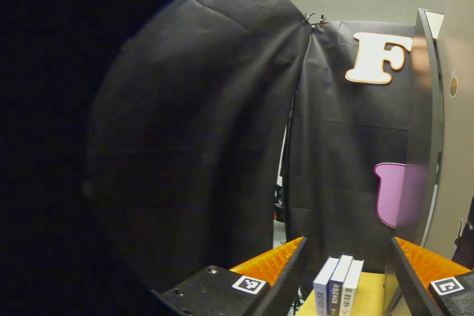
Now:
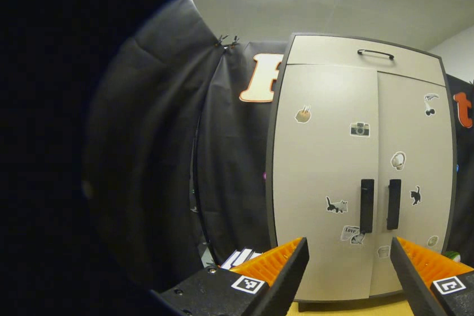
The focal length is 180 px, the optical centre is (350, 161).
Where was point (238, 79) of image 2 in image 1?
[338, 58]
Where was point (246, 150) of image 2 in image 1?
[354, 138]
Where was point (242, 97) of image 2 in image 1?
[348, 76]
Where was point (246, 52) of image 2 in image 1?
[341, 30]
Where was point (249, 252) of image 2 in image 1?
[350, 259]
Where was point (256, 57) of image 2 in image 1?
[356, 36]
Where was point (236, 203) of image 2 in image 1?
[334, 199]
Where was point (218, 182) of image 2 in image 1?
[314, 174]
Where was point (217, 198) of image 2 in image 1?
[310, 192]
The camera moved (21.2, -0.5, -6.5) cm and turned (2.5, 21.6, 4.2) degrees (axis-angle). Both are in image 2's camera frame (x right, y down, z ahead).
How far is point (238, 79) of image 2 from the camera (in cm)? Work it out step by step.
In image 1: (338, 58)
Lens distortion: too large to triangulate
Depth: about 65.1 cm
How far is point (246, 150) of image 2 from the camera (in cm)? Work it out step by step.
In image 1: (354, 138)
Lens distortion: too large to triangulate
Depth: about 67.0 cm
